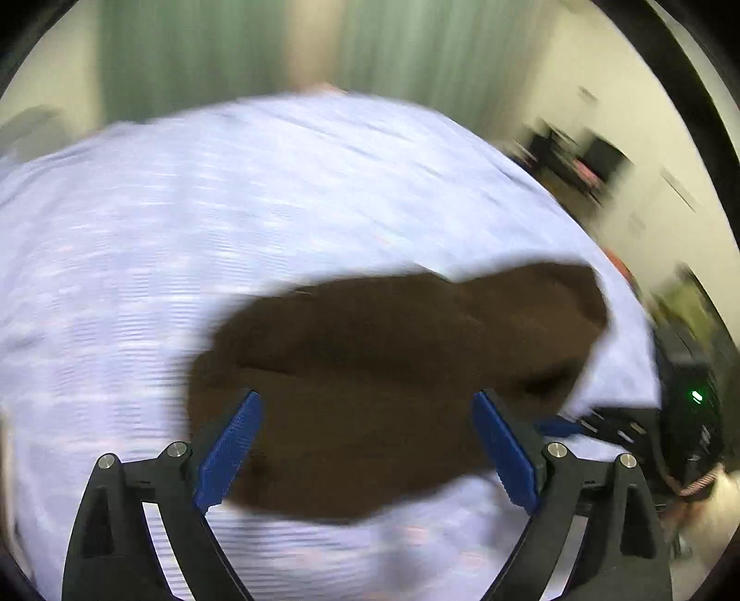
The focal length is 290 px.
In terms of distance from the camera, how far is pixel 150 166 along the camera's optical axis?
407 mm

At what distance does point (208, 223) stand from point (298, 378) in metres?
0.26

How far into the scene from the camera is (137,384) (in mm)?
194

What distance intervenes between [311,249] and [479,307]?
19.7 cm

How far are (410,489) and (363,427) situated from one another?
2.39 inches

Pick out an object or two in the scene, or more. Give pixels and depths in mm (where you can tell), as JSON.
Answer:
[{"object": "cream wall", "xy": [648, 139]}, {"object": "pants", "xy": [393, 370], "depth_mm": 215}]

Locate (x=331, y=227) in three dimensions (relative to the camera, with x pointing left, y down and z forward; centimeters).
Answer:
(4.6, -11.0, 34.9)

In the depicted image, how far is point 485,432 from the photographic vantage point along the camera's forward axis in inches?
3.76

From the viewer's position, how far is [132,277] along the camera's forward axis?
25.5 centimetres

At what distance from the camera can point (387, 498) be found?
0.562 feet

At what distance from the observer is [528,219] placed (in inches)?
19.85

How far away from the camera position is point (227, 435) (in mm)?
78

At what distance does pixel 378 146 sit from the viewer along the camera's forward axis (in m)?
0.55

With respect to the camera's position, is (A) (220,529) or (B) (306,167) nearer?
(A) (220,529)

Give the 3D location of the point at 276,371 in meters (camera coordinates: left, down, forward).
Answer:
(0.068, 0.044, 0.203)

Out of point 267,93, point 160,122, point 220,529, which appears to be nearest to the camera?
point 220,529

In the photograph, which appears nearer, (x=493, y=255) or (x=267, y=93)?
(x=493, y=255)

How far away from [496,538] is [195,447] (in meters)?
0.25
